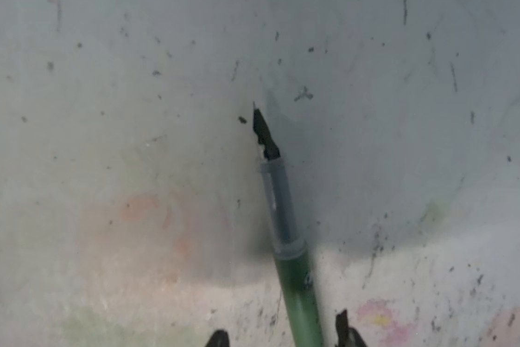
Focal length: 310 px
**distance from fingertips to the dark green pen? Round it.**
About 1 inch.

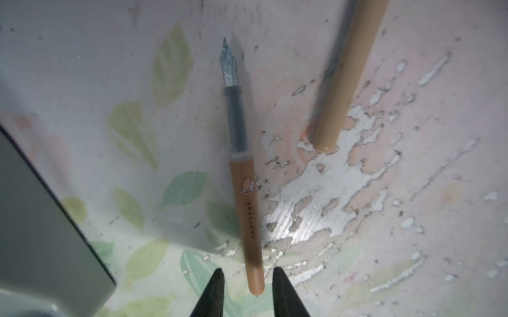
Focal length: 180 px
**distance from fingertips to the gold-brown pen? Round it.**
About 2 inches.

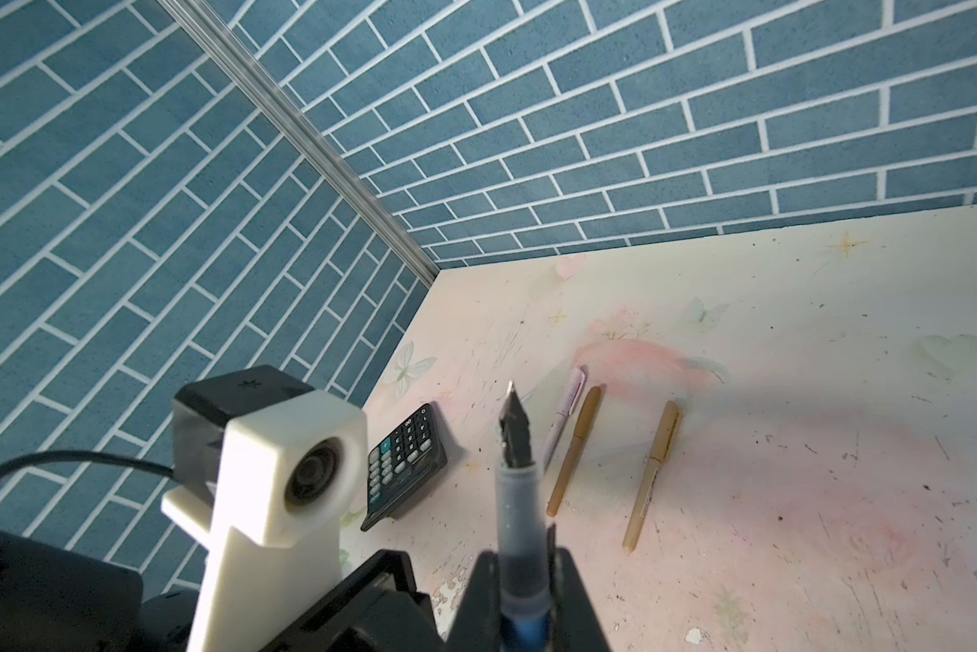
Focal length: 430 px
**distance from fingertips to the pink pen? Round it.**
About 17 inches.

